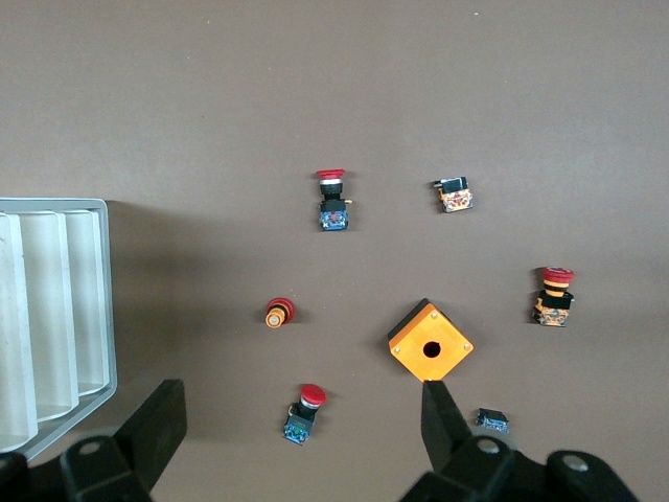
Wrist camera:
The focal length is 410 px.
With the surface at (x=46, y=477) set to zero depth, the surface at (x=643, y=270) sits at 432 millimetres.
The estimated distance from the surface at (x=643, y=270) to the surface at (x=46, y=477) is 647 millimetres.
Along the camera's viewing axis, the surface at (x=543, y=237) is 533 millimetres out.
The distance from the surface at (x=249, y=465) to the surface at (x=535, y=297) is 477 millimetres.
The surface at (x=218, y=291) and the surface at (x=543, y=237) sit about 443 millimetres from each other.
The surface at (x=218, y=291) has a depth from the camera of 562 millimetres.
The surface at (x=249, y=465) sits 598 millimetres from the camera.
